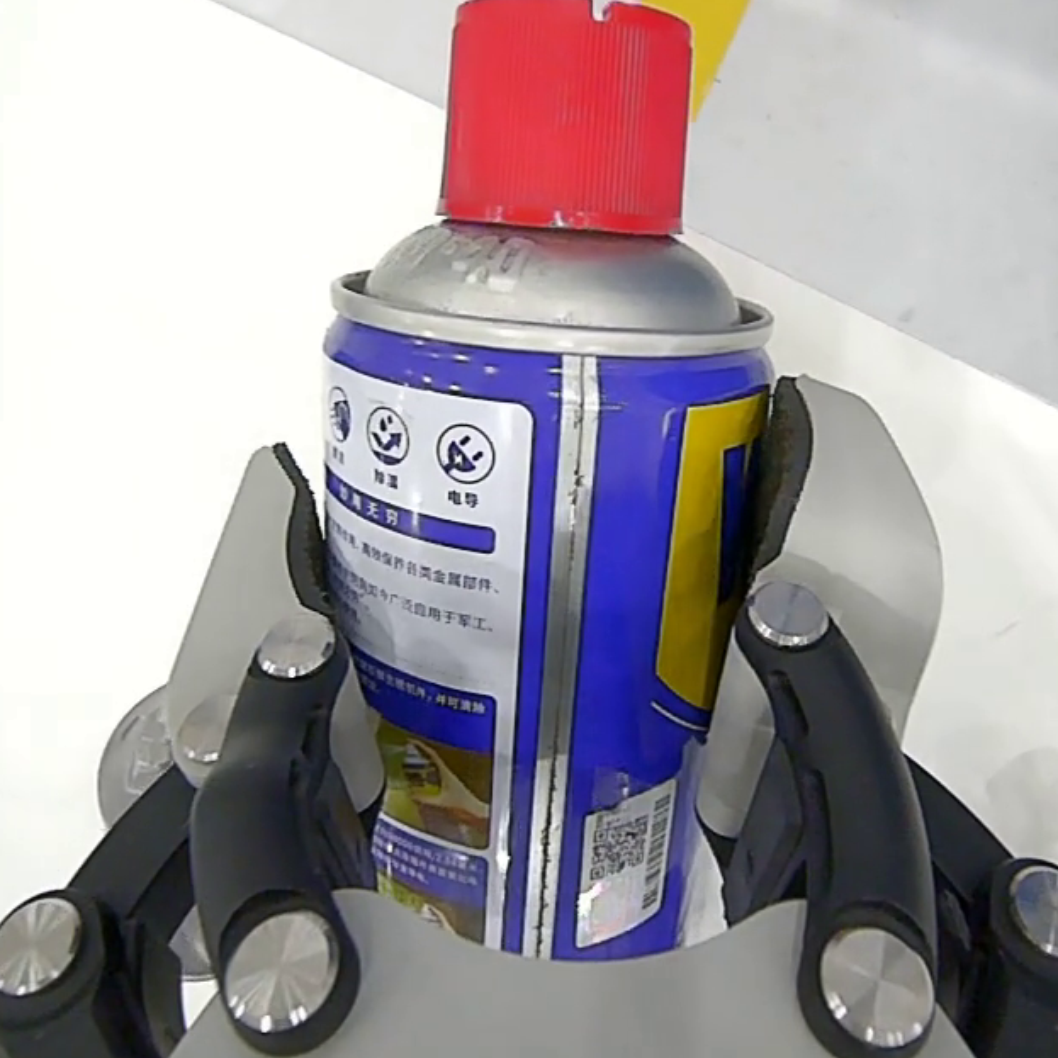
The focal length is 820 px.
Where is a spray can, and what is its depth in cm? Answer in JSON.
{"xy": [545, 389], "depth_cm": 9.1}
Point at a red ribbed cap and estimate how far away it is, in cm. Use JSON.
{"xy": [568, 102], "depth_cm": 9.7}
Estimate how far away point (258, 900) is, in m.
0.064
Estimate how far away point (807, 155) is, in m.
0.819
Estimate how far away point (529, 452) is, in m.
0.092
